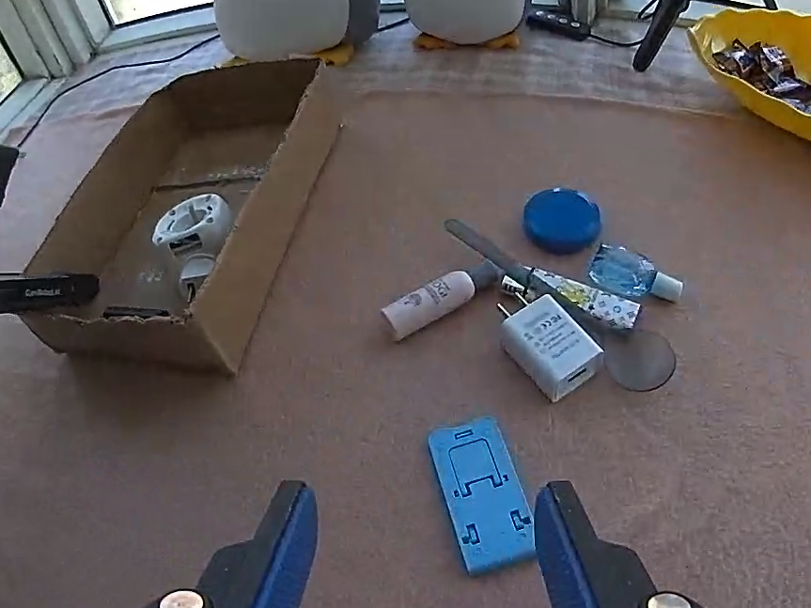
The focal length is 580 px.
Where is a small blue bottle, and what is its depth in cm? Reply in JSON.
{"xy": [616, 267], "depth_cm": 33.3}
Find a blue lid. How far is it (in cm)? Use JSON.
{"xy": [564, 220], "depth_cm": 35.8}
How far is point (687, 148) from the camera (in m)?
0.403
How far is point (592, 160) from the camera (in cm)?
40.6
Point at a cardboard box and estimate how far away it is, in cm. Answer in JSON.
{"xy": [251, 135], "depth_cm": 47.2}
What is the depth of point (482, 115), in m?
0.451
